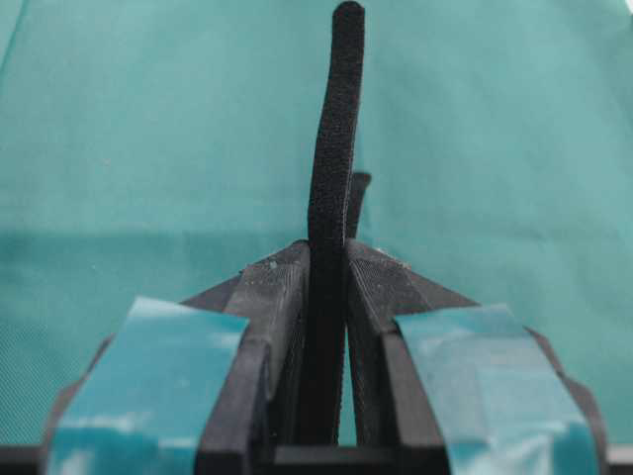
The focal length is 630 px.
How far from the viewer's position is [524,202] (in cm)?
42.4

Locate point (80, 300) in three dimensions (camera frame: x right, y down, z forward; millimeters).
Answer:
(-124, 37, 346)

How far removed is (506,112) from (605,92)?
0.325 feet

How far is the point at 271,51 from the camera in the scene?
1.629 feet

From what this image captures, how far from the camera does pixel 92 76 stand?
45.7 centimetres

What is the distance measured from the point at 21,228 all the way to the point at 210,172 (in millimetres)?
120

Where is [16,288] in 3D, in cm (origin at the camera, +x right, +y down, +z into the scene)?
(-15.9, 3.0, 34.4)

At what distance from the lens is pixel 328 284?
0.153 meters

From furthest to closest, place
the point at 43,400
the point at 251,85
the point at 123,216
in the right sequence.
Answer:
the point at 251,85 > the point at 123,216 > the point at 43,400

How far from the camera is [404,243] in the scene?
0.390 m

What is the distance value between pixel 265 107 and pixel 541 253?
216 mm

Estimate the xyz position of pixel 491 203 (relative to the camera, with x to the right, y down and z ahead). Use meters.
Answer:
(0.124, -0.020, 0.420)

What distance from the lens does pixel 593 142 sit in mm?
473

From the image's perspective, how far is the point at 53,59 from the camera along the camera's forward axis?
461mm

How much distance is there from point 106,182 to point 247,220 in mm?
94

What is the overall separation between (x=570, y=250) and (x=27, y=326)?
32.7 centimetres

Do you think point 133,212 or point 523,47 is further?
point 523,47

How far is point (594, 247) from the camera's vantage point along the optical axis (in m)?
0.406

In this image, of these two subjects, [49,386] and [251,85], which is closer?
[49,386]

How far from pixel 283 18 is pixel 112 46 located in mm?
141

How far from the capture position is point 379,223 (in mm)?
398

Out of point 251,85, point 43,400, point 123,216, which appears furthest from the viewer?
point 251,85

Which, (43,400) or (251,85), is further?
(251,85)
